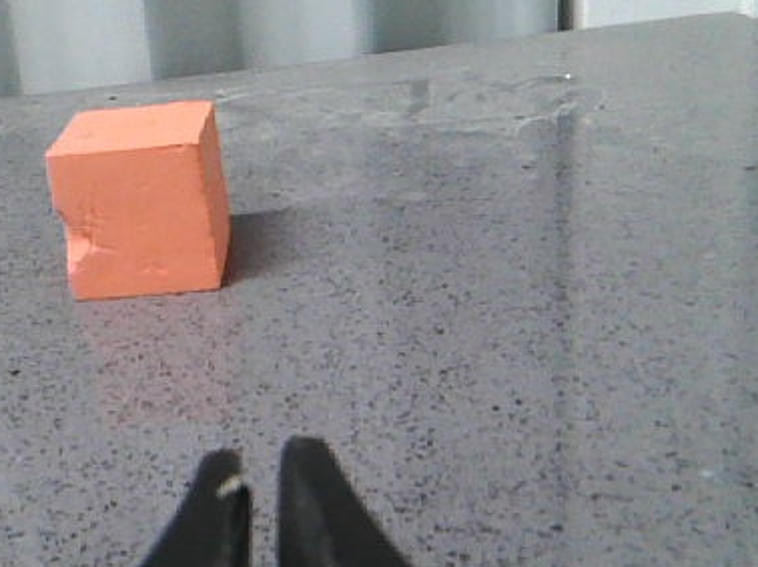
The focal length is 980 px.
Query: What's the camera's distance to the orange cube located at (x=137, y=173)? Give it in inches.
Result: It's roughly 14.6 in from the lens.
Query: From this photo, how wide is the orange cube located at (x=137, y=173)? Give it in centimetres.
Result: About 6.8 cm, judging by the image.
